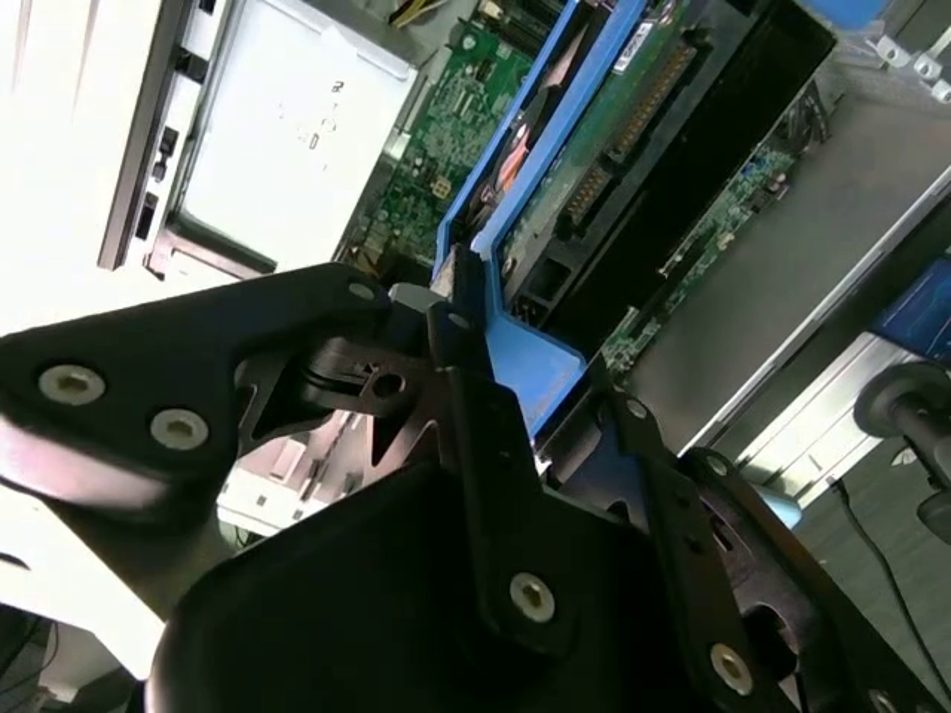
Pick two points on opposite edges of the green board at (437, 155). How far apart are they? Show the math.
Actual size ≈ 16.1 cm
Opposite edges: (391, 249), (496, 39)
Size in pixels = √((496 - 391)² + (249 - 39)²) = 235 px
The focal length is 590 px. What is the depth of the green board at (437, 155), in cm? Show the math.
Distance from the camera = focal length × actual size / size in pixels = 590 × 16.1 / 235 = 40.4 cm
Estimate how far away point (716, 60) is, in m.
0.118
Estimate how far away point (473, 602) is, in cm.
6.4
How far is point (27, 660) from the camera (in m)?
1.861
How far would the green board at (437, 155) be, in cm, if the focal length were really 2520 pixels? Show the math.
Distance from the camera = focal length × actual size / size in pixels = 2520 × 16.1 / 235 = 172.6 cm
